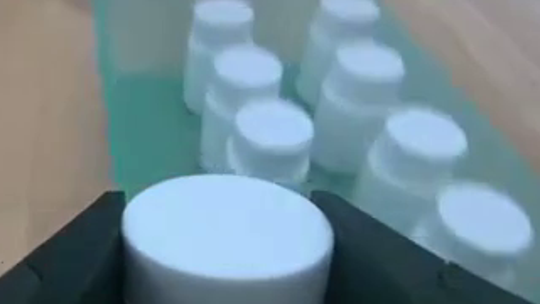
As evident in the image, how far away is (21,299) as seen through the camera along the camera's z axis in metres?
0.06

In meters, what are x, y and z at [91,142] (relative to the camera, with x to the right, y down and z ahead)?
(-0.109, -0.006, 0.324)

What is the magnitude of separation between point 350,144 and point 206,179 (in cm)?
22.6

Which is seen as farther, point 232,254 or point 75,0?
point 75,0

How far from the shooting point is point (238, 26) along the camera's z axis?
12.35 inches

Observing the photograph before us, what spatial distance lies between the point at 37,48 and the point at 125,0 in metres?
0.10

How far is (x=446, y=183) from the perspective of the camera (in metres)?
0.27

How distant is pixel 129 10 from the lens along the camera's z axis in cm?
34.2

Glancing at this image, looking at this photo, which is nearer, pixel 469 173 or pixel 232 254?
pixel 232 254

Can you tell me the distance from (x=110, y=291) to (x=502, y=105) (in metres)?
0.39

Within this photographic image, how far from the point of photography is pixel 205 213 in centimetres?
9.0

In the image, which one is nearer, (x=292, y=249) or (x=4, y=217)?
(x=292, y=249)

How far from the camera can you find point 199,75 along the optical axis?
0.33 metres

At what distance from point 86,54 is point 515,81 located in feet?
1.04

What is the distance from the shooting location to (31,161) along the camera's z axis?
30.5cm

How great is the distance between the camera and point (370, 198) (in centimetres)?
28.6

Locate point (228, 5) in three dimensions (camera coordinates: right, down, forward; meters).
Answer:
(-0.025, -0.086, 0.324)
